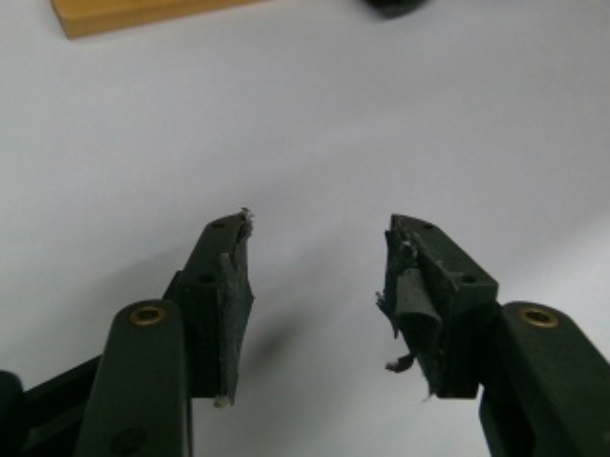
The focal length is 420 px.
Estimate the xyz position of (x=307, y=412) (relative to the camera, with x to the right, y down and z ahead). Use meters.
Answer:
(0.001, 0.056, 0.126)

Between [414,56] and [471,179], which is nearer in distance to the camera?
[471,179]

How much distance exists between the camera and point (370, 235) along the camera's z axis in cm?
16.0

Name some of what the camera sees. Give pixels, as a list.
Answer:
- rack board (128, 14)

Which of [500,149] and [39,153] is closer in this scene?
[39,153]

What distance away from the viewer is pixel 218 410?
0.395ft

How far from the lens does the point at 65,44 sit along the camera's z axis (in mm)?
167

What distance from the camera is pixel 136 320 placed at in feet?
0.221

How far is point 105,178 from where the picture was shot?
0.145 metres

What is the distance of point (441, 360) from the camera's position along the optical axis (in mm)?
79

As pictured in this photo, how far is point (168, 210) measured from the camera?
0.476 feet

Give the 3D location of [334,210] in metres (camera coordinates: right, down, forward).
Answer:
(0.011, -0.007, 0.162)

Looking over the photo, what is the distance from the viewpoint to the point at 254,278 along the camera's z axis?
0.142 metres

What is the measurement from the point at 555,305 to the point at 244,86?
155mm

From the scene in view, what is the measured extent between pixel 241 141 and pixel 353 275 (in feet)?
0.227

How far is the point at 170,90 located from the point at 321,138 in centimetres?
6.6

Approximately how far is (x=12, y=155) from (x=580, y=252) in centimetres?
22.7

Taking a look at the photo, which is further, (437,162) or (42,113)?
(437,162)
